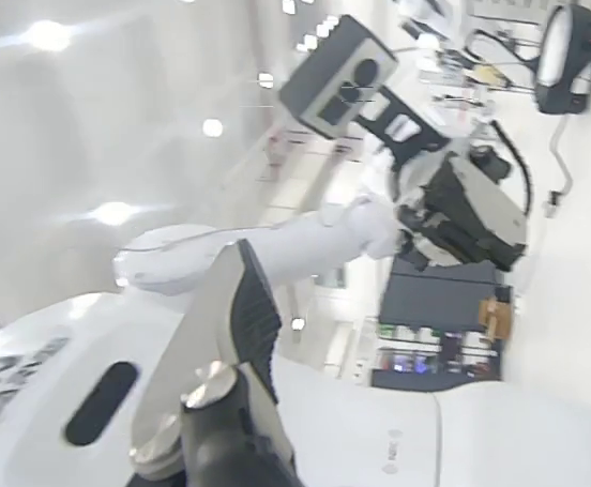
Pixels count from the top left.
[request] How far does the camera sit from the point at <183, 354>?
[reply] 4.1in.
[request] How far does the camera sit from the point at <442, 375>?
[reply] 185.8in.
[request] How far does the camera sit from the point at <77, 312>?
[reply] 20.9in.
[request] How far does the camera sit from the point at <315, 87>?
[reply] 11.2in.
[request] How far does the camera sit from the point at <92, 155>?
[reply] 205.3in.
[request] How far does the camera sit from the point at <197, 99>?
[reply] 241.6in.
